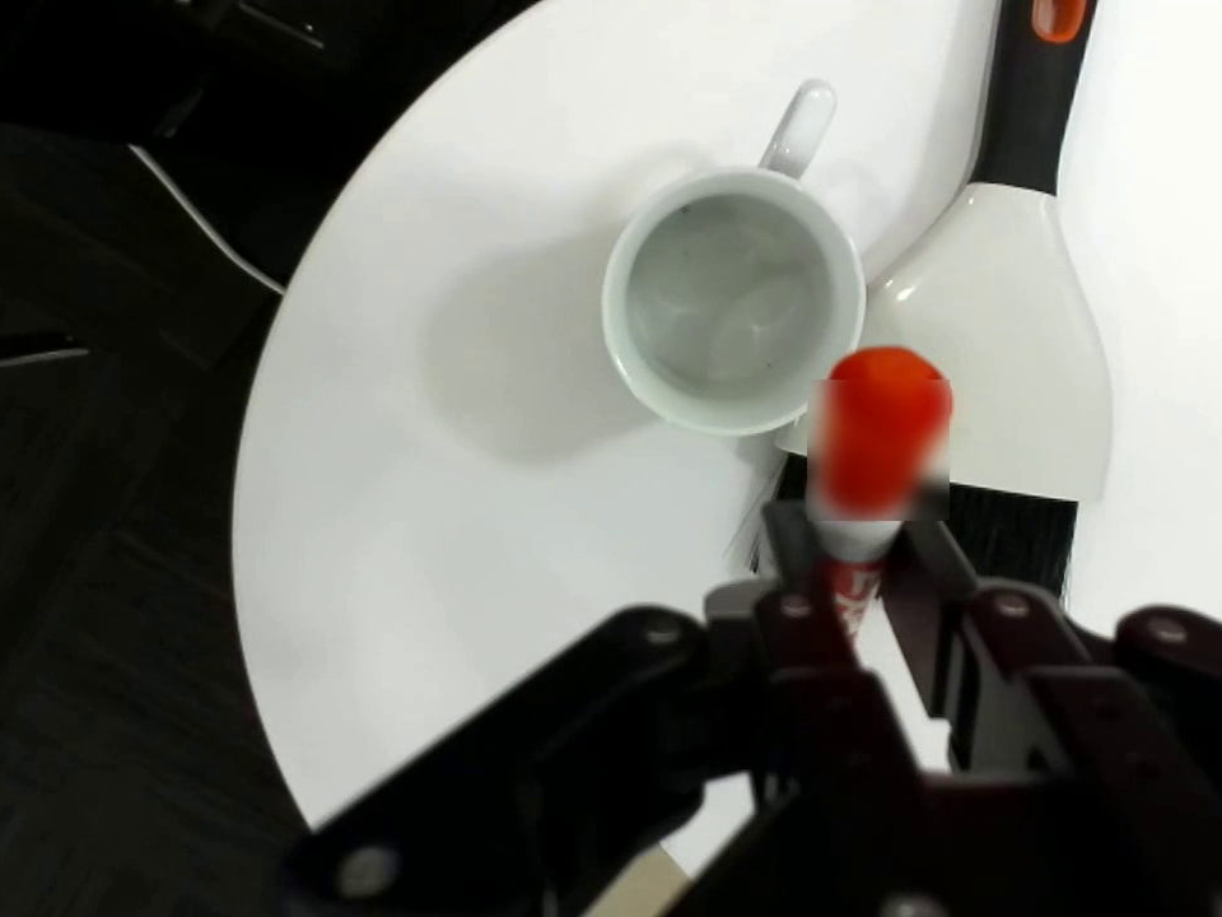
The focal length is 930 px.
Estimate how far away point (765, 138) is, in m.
0.406
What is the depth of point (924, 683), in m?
0.149
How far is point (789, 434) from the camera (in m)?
0.402
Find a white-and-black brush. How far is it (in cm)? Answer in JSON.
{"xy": [998, 345], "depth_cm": 41.6}
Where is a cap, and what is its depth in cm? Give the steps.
Position in the image: (881, 413)
Endpoints: (863, 518), (898, 346)
Apparent size = √((898 − 863)² + (518 − 346)²) = 176 px
Actual size ≈ 2.8 cm
Distance from the camera = focal length × actual size ÷ apparent size = 930 × 2.8 ÷ 176 = 14.8 cm
